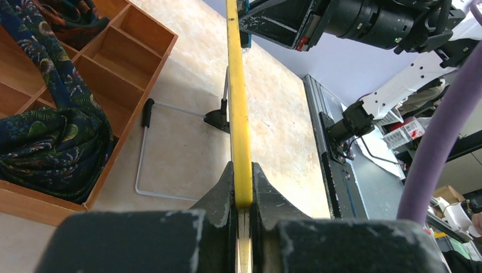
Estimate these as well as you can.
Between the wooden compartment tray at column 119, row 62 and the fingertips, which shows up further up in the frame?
the wooden compartment tray at column 119, row 62
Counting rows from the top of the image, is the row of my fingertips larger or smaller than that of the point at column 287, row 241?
smaller
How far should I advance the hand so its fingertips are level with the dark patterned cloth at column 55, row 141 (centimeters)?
about 5.0 centimeters
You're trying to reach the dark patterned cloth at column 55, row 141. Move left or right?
left
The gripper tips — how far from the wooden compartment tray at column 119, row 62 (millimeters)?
about 340 millimeters
